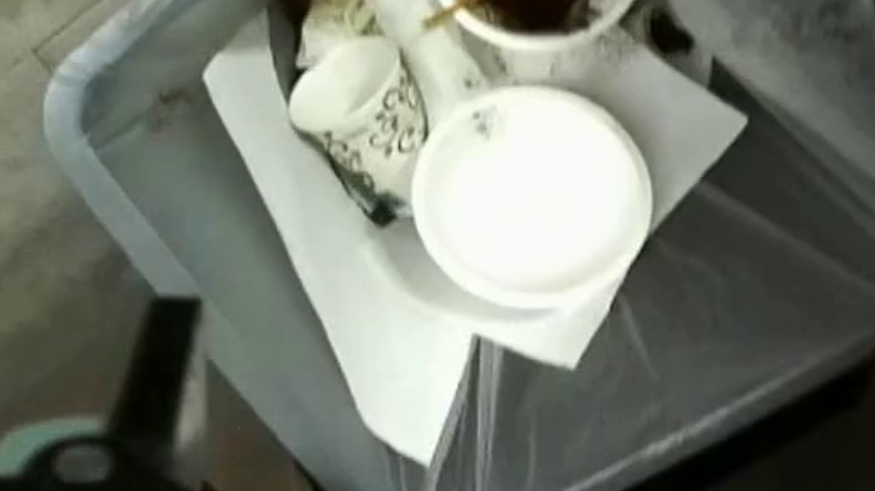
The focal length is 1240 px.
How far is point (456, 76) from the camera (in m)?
0.849
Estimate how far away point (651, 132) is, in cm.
84.2
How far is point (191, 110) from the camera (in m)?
0.764
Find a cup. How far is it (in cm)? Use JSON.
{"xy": [357, 112], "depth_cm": 85.1}
